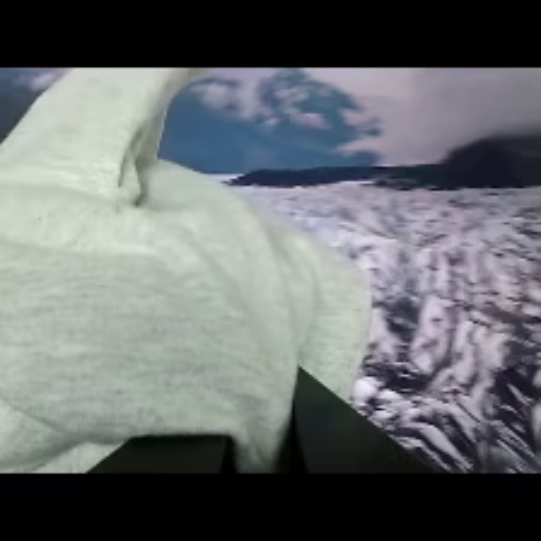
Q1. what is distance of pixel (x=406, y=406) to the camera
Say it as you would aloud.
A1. Sixty-nine centimetres.

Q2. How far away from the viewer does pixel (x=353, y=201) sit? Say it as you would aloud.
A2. Eighty centimetres.

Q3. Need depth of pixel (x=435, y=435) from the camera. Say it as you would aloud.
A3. Sixty-eight centimetres.

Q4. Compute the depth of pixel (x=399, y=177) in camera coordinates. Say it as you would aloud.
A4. Eighty-four centimetres.

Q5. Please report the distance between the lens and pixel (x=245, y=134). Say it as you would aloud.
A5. Seventy-five centimetres.

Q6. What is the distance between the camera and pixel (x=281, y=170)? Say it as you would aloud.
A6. Seventy-eight centimetres.

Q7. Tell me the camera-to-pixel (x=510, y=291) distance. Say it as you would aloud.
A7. Eighty centimetres.

